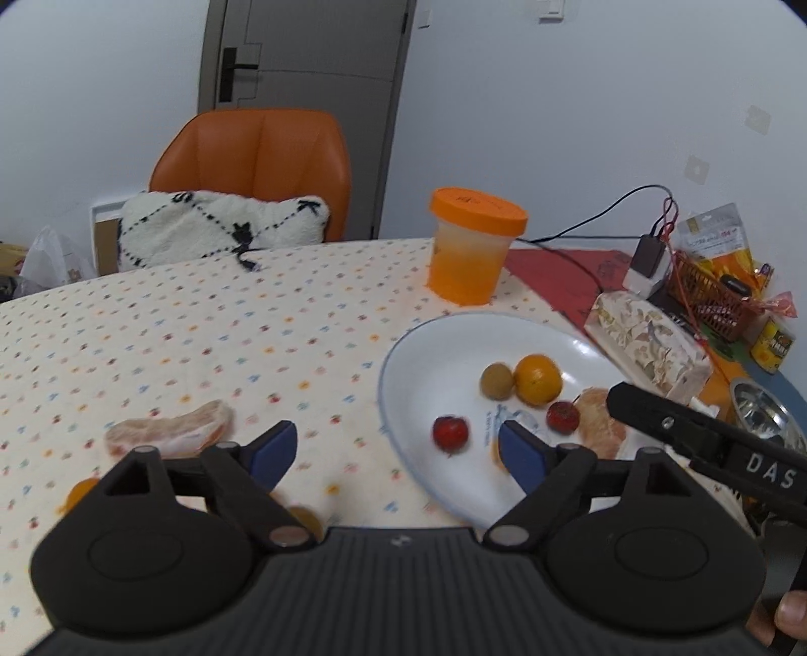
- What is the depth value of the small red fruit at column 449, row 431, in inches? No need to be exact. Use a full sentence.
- The small red fruit at column 449, row 431 lies at roughly 9 in from the camera.
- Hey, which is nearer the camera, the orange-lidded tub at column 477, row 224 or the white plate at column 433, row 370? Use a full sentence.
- In this photo, of the orange-lidded tub at column 477, row 224 and the white plate at column 433, row 370, the one closer to the camera is the white plate.
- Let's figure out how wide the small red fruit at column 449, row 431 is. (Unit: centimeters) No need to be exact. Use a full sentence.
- For the small red fruit at column 449, row 431, the width is 2 cm.
